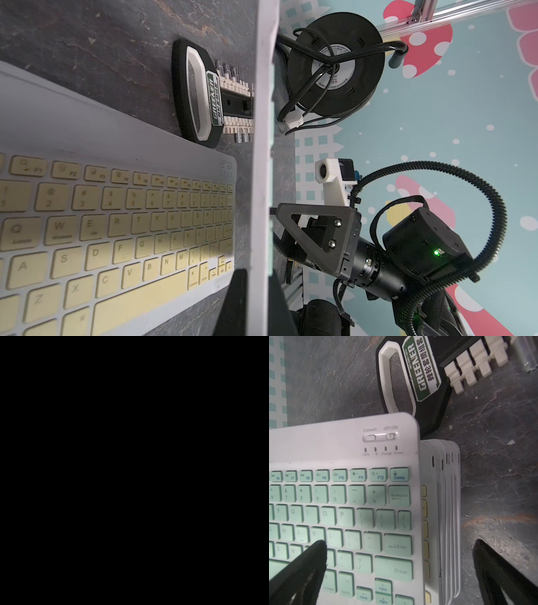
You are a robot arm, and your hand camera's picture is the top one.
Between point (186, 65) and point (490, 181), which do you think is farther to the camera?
point (490, 181)

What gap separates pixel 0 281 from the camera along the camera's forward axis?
9.8 centimetres

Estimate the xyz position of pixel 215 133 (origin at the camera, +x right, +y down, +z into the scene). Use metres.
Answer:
(-0.077, -0.047, 0.311)

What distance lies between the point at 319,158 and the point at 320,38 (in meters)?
0.364

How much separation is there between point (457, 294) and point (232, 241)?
647 millimetres

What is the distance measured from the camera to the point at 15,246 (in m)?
0.102

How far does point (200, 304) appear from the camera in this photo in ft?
0.923

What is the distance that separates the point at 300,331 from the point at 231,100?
38.3 cm

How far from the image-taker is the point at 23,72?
107 millimetres

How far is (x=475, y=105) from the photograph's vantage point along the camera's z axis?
0.665 meters

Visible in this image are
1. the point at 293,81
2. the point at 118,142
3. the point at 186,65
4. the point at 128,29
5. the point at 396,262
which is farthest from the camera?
the point at 293,81

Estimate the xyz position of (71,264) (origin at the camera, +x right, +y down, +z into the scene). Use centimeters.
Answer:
(-11.5, 5.2, 12.3)

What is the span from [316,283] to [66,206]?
0.745 metres

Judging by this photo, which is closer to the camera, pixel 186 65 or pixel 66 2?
pixel 66 2

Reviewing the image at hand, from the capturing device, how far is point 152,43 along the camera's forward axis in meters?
0.230

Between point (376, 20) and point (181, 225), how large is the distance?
868 millimetres

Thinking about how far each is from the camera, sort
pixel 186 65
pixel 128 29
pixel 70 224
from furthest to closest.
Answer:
pixel 186 65 > pixel 128 29 > pixel 70 224

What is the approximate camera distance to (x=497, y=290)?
591 millimetres

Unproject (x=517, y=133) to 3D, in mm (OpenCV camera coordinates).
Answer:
(638, -84, 623)

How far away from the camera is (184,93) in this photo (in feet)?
0.837

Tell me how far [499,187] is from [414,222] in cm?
53.7

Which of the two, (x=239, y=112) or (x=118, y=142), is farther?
(x=239, y=112)

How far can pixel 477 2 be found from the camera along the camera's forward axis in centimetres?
68.5
